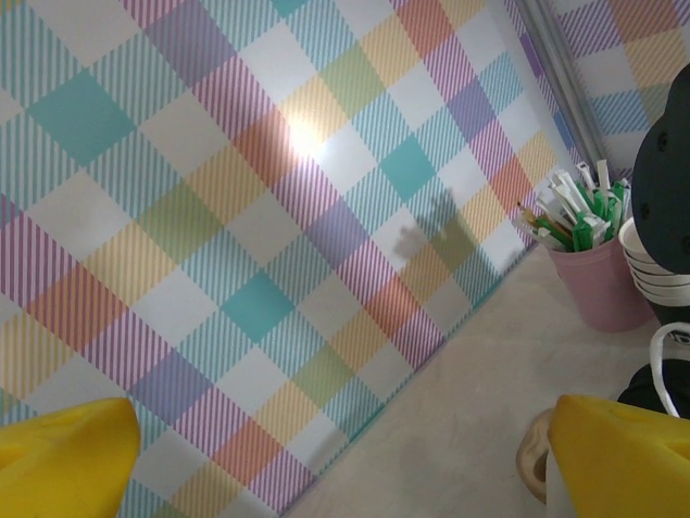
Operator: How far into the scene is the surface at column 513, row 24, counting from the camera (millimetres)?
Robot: I'd estimate 804 millimetres.
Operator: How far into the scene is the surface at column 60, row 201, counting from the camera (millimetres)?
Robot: I'd estimate 535 millimetres.
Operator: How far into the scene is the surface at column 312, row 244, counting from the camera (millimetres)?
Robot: I'd estimate 694 millimetres.
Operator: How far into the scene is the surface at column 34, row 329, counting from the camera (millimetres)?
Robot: I'd estimate 543 millimetres.
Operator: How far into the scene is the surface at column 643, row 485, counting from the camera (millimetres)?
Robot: I'd estimate 67 millimetres.
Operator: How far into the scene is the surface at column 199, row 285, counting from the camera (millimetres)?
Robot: I'd estimate 626 millimetres.
